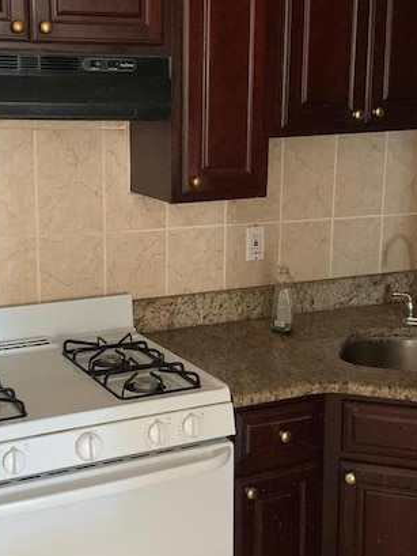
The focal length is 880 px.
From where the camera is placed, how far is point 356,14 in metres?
2.57

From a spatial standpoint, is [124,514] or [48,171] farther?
[48,171]

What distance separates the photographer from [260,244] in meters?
2.89

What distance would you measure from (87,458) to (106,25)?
1.08 metres

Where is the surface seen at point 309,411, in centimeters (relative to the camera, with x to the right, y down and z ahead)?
(27, 35, 236)

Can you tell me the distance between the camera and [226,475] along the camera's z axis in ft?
7.17

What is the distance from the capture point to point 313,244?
2.99 m

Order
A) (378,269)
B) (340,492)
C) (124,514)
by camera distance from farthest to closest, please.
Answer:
(378,269) > (340,492) > (124,514)

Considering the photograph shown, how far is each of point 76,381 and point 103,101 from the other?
714 millimetres

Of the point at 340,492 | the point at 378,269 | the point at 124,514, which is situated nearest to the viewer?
the point at 124,514

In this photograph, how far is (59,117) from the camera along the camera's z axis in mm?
2128

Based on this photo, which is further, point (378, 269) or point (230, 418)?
point (378, 269)

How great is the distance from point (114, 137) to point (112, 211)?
0.22 meters

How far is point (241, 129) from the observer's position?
2439 mm

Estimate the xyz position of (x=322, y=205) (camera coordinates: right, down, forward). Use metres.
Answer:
(0.38, -0.24, 2.98)

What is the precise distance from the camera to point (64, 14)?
2.15m

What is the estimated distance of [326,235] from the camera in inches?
118

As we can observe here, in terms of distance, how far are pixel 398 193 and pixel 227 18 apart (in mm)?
1069

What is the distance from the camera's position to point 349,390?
92.1 inches

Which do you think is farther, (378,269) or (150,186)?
(378,269)

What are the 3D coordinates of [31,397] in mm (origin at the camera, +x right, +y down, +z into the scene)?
(-431, 291, 2115)

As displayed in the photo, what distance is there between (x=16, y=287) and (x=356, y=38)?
123 centimetres

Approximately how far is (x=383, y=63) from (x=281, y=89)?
0.36 m
